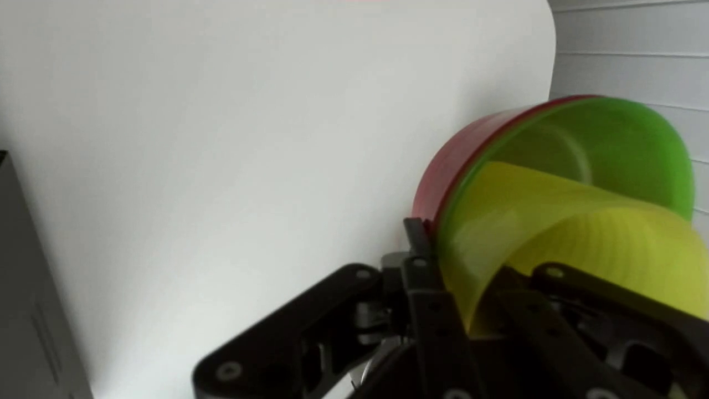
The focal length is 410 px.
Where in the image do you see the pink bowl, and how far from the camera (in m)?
(443, 172), 0.167 m

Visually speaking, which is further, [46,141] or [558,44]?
[558,44]

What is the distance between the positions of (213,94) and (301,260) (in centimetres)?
17.1

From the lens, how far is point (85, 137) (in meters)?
0.282

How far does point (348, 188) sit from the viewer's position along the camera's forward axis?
15.22 inches

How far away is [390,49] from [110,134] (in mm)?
231

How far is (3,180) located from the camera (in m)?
0.235

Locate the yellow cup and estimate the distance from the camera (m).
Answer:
[620, 250], 0.168 m

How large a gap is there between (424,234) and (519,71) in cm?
33.9

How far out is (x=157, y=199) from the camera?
0.317 meters

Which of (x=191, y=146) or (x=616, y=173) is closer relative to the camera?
(x=616, y=173)

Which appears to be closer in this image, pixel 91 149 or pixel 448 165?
pixel 448 165

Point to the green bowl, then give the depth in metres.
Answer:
(648,144), 0.175 metres

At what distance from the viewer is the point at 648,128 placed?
0.167m

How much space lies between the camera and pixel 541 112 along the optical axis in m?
0.154

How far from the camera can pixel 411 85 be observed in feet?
1.232

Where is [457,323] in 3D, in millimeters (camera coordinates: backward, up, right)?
(-92, -28, 23)

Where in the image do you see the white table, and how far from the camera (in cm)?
(221, 111), 31.4 cm

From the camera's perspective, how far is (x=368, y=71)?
13.91 inches

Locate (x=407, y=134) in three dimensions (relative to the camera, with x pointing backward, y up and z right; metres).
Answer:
(-0.393, 0.065, 0.049)

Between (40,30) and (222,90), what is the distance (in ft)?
0.367
